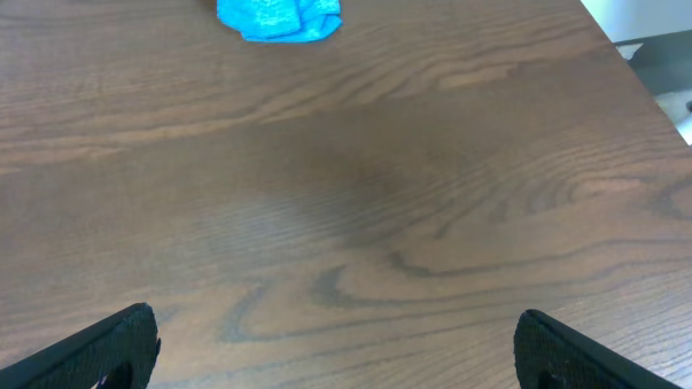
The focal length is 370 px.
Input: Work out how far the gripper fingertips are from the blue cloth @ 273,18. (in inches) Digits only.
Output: 17
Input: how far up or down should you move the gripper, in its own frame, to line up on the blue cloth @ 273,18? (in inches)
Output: up 3
